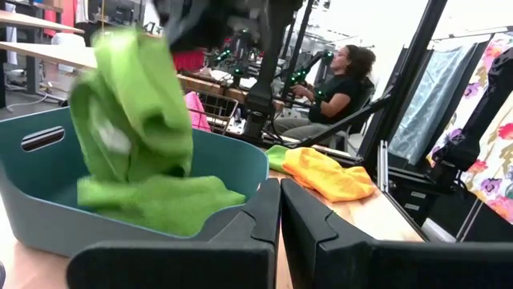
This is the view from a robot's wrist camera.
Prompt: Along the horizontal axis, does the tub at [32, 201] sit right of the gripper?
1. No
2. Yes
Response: 1. No

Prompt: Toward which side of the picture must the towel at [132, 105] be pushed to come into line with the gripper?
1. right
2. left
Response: 1. right

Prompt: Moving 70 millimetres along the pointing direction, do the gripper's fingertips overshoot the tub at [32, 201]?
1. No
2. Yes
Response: 1. No

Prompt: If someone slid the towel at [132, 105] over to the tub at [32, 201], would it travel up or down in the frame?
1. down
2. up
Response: 1. down

